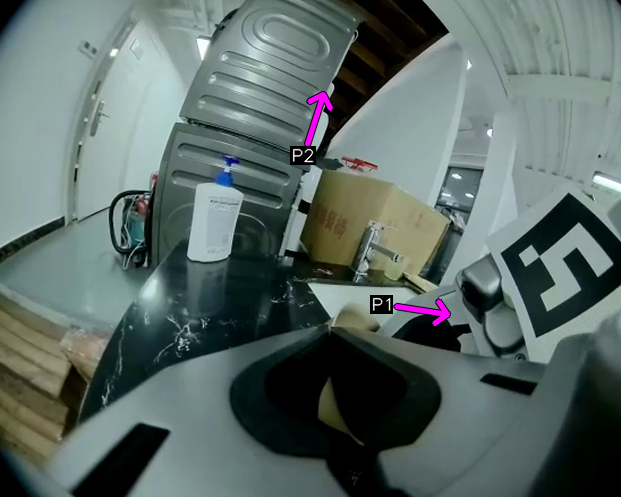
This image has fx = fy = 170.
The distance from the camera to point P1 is 0.101 meters.
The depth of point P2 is 0.542 meters.
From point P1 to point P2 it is 0.801 meters.
